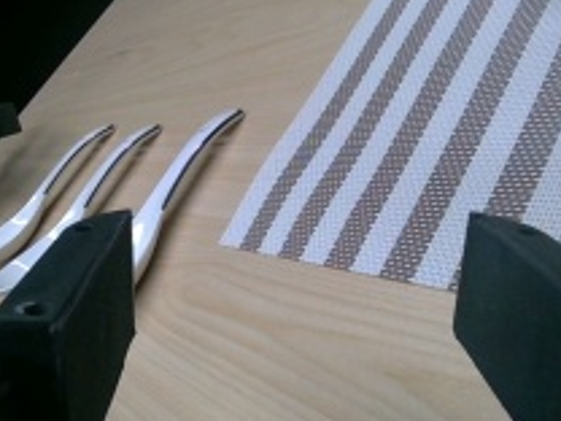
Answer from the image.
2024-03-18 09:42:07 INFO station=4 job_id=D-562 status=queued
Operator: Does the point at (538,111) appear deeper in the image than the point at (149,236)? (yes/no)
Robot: no
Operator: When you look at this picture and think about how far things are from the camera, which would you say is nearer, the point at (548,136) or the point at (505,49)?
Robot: the point at (548,136)
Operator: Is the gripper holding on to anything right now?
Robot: No, it looks empty.
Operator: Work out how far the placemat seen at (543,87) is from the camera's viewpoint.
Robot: about 0.181 m
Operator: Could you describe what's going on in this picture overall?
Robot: A light wood-grain surface is seen between two dark gripper fingers. Several glossy white utensils with curved, dark-edged handles lie on the left, and a woven mat with stripes lies on the right. The top left corner is dark.
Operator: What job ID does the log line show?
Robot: D-562
